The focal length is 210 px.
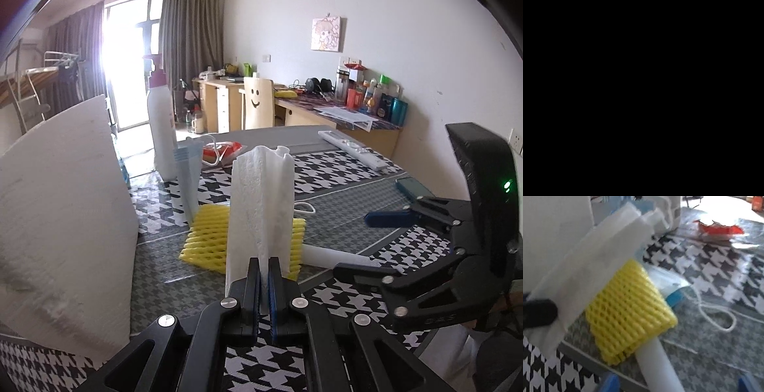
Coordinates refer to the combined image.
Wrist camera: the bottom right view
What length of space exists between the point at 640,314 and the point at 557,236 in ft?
0.524

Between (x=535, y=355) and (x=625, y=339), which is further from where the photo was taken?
(x=535, y=355)

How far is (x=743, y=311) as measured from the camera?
0.607 feet

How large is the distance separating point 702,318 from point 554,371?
141mm

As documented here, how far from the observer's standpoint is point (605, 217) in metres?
0.442

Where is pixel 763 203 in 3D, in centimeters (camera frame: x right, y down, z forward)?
(178.2, -149.9, 264.9)

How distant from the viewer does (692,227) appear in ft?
1.142

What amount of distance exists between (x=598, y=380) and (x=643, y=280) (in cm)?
9.4

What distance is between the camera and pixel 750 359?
0.145 meters

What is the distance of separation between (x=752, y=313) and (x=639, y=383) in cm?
12.6

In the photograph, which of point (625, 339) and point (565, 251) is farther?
point (565, 251)

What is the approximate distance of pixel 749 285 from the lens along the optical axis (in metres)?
0.215

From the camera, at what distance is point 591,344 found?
0.177m

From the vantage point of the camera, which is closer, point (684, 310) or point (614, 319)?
point (614, 319)

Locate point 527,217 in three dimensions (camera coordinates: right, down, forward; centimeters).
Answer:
(-13.2, -8.8, 19.5)

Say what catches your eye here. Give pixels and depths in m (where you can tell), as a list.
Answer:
- face mask (677, 291): 0.189 m
- red packet (720, 229): 0.282 m
- yellow foam net sleeve (628, 313)
- white foam tube (669, 389): 0.126 m

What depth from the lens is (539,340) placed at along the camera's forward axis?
0.429 feet

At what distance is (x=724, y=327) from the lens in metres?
0.172
